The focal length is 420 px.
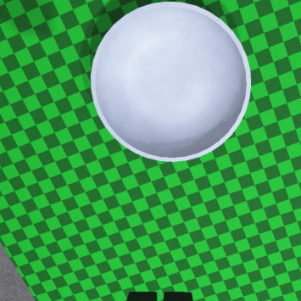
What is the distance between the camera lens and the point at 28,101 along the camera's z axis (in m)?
0.320

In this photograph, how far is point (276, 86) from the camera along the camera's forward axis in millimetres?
297

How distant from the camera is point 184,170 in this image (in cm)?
32.5

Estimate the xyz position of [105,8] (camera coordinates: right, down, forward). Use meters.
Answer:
(-0.031, -0.099, 0.292)

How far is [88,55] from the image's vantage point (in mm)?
304

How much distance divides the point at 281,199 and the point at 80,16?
20.4cm

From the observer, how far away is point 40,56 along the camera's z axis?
1.009ft

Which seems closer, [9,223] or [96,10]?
[96,10]

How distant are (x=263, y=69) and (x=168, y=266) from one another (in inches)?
7.10

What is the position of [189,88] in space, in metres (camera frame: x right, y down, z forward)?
(0.028, -0.045, 0.300)

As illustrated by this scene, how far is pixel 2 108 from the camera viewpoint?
1.061ft

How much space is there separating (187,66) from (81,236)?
166 millimetres

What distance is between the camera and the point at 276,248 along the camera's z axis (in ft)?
1.114

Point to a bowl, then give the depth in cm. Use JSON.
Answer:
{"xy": [170, 81], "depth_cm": 30.0}

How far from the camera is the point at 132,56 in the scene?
29.5 centimetres

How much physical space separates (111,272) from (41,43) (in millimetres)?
195
